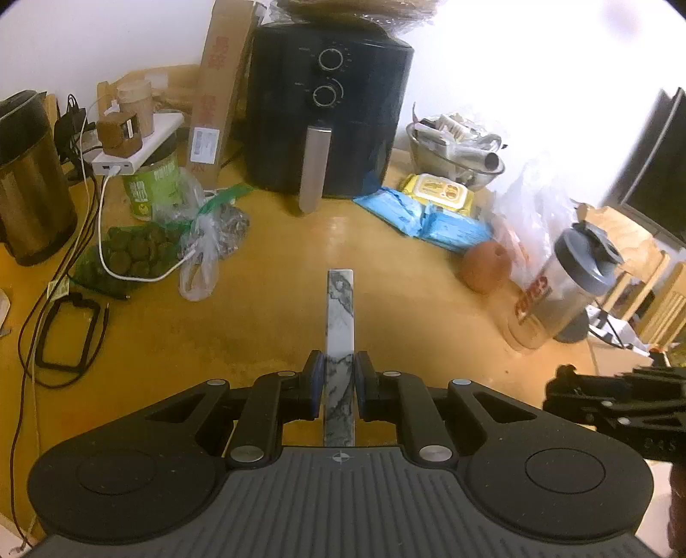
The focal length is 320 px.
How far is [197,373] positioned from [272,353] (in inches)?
3.40

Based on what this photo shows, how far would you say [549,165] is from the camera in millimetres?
455

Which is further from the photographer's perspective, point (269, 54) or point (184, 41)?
point (184, 41)

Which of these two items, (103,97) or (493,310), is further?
(103,97)

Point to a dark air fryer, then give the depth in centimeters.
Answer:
(330, 107), 39.2 centimeters

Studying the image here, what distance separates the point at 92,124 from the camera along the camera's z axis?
542mm

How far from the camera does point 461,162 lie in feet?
1.67

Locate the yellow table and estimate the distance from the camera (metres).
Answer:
(266,326), 0.357 metres

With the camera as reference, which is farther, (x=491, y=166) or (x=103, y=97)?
(x=103, y=97)

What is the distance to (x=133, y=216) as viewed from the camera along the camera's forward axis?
43.3cm

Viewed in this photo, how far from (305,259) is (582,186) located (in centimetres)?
100.7

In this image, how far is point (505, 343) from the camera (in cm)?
39.8

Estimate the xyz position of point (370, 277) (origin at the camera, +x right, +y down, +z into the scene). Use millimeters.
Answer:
(41, -11, 431)

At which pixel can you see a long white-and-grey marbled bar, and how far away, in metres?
[340,309], 0.153 metres

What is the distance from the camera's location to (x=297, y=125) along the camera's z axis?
1.349ft

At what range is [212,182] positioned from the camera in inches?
18.11

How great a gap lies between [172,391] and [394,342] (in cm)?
25.8

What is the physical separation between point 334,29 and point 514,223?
398 millimetres

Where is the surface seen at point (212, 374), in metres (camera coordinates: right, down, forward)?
(-0.134, 0.093, 0.307)

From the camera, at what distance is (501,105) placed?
2.148ft
